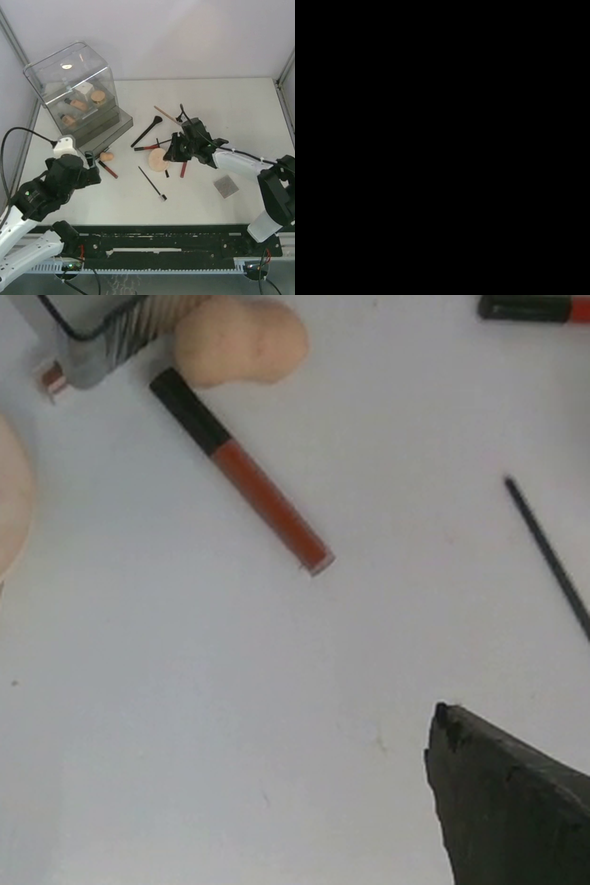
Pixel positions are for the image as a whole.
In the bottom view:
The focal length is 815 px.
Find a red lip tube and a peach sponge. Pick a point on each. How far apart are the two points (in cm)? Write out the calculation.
Red lip tube: pixel (245, 477), depth ≈ 33.3 cm
Peach sponge: pixel (237, 340), depth ≈ 31.2 cm
Difference in the image plane ≈ 4.9 cm
Depth difference = 33.3 - 31.2 = 2.1 cm
Distance = √(difference in the image plane² + depth difference²) = √(4.9² + 2.1²) = 5.3 cm
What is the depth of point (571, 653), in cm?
36.1
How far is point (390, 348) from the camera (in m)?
0.356
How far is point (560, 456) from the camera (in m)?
0.365
